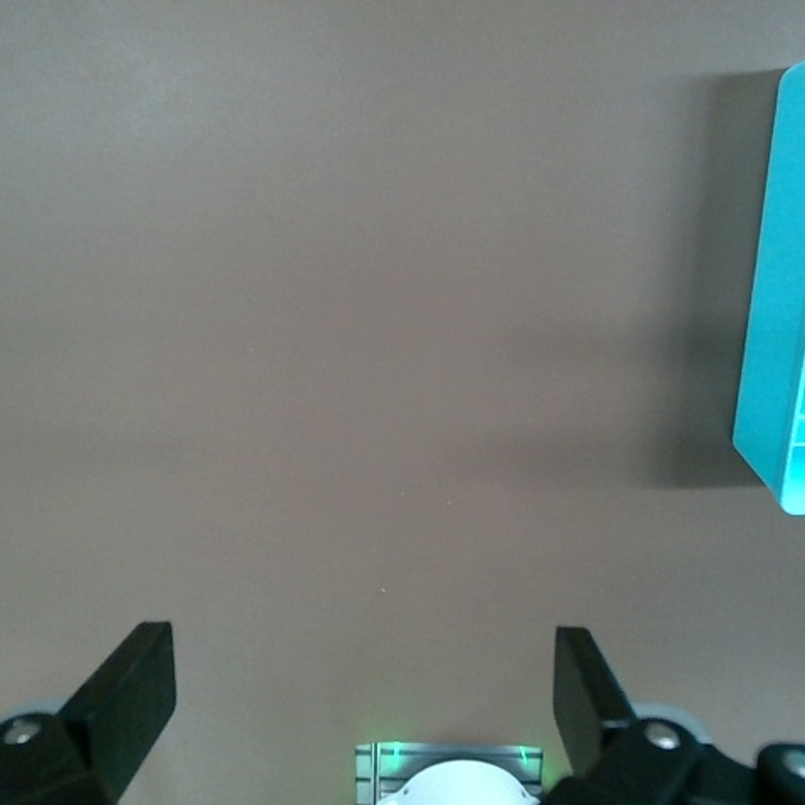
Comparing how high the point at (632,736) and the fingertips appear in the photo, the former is lower.
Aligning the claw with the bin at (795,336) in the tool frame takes 28 centimetres right and 7 centimetres up.
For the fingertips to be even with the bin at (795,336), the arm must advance 30 centimetres.
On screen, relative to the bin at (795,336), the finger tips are lower.
